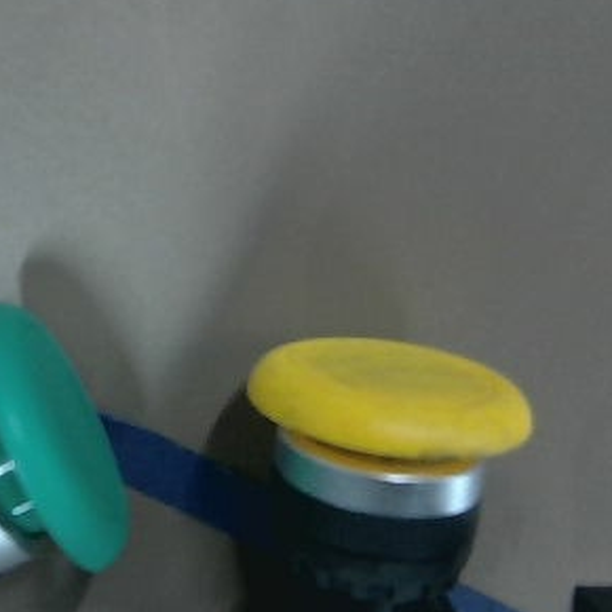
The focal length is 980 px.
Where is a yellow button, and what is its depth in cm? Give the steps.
Pixel: (366, 395)
Endpoints: (250, 384), (531, 415)
Size in pixels = √((531 − 250)² + (415 − 384)²) = 283 px
True size ≈ 4.2 cm
Depth = focal length × true size ÷ size in pixels = 980 × 4.2 ÷ 283 = 14.5 cm
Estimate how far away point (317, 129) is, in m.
0.168
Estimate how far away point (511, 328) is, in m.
0.174
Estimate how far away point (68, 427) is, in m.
0.138
